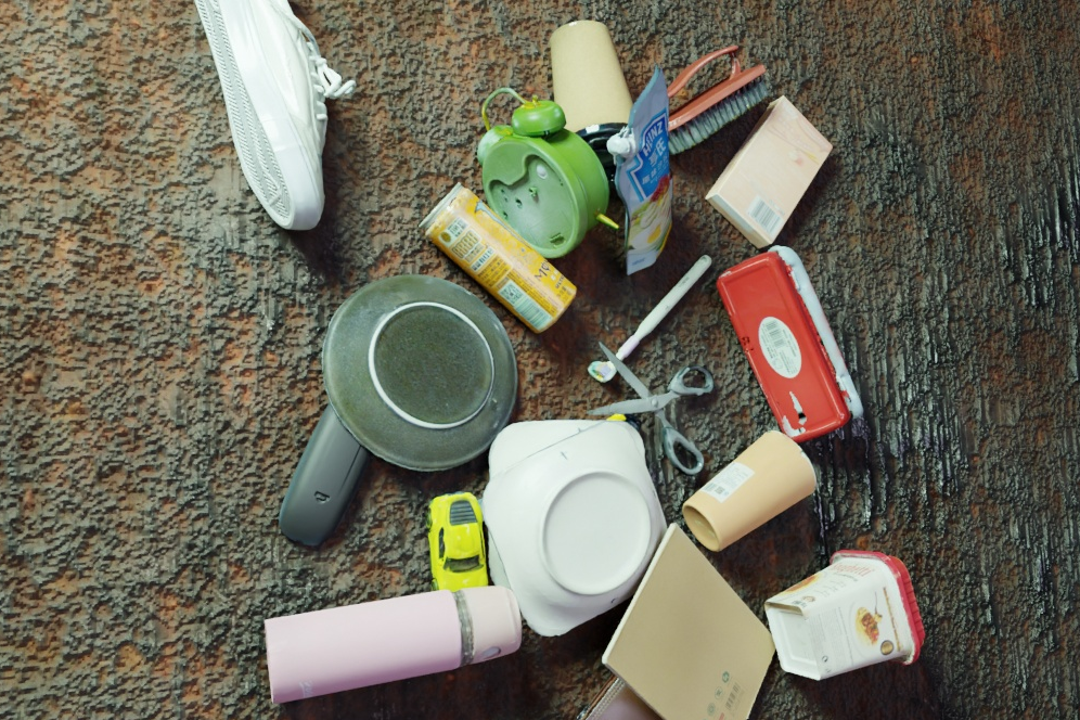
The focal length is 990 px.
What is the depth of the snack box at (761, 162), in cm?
109.3
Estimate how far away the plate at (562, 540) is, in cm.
88.1
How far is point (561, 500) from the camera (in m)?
0.897
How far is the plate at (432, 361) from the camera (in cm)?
86.9
